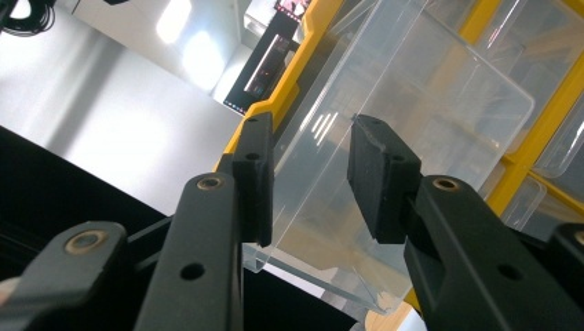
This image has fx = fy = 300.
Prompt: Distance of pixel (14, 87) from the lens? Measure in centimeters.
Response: 132.0 cm.

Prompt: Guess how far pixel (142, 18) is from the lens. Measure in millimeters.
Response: 1857 mm.

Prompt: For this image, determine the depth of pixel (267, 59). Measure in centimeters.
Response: 162.2 cm.

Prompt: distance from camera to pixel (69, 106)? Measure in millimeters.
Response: 1341 mm.

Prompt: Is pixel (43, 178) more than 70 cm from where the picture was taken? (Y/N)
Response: Y.

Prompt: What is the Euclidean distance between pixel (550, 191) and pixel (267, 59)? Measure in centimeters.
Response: 154.6 cm.

